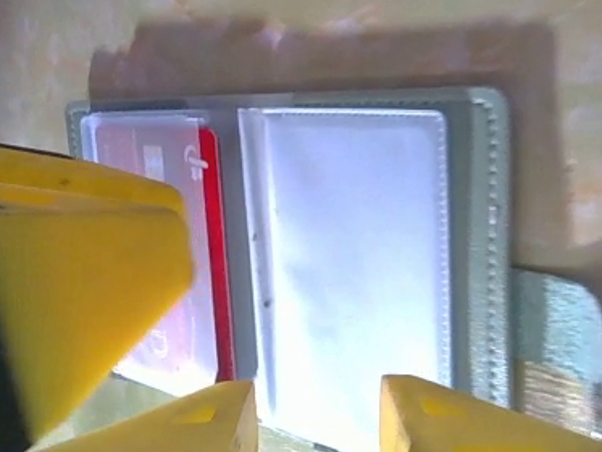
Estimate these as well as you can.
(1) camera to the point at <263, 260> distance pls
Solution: 0.181m from the camera.
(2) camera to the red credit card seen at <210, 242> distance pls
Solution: 0.190m from the camera.
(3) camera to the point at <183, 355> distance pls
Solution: 0.211m from the camera.
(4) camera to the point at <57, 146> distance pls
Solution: 0.245m from the camera.
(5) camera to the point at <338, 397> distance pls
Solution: 0.177m from the camera.
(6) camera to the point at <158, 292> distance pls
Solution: 0.110m from the camera.
